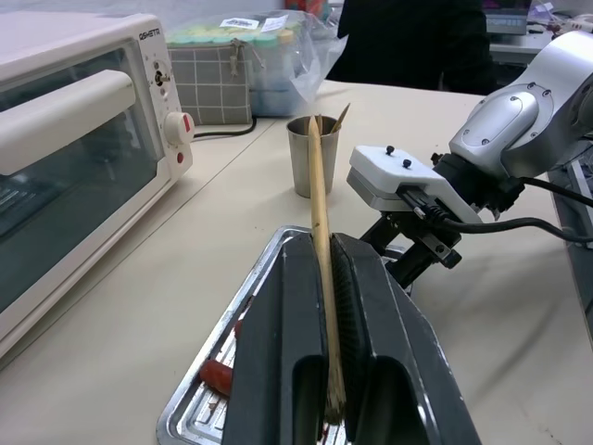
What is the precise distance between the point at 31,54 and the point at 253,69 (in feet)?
1.30

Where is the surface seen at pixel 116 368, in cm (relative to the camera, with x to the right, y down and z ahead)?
(-13.1, 10.9, 27.9)

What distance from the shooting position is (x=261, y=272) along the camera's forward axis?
340mm

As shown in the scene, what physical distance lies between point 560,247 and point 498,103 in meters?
0.19

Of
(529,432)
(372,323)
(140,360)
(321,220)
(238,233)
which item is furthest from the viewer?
(238,233)

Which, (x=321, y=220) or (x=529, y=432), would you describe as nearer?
(x=321, y=220)

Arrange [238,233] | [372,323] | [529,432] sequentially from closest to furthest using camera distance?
[372,323], [529,432], [238,233]

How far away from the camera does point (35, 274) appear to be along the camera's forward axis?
27.7 centimetres

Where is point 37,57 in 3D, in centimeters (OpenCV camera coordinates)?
(-15.3, -10.2, 22.3)

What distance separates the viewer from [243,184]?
47.9 cm

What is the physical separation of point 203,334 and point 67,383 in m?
0.10

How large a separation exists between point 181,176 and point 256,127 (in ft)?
0.60

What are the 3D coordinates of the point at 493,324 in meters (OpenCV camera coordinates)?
(0.163, 0.079, 0.292)

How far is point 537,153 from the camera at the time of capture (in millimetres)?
241

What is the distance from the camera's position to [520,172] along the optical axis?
25.4 centimetres

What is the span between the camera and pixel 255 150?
55.1 centimetres

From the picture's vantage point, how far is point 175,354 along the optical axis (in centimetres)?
28.5

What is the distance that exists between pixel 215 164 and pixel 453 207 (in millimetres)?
355

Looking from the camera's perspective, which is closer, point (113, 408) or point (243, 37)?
point (113, 408)

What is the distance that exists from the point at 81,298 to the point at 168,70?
0.24 meters

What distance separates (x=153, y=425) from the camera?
0.24 metres

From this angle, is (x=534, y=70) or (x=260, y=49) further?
(x=260, y=49)

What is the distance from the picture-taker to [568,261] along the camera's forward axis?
34.4 centimetres
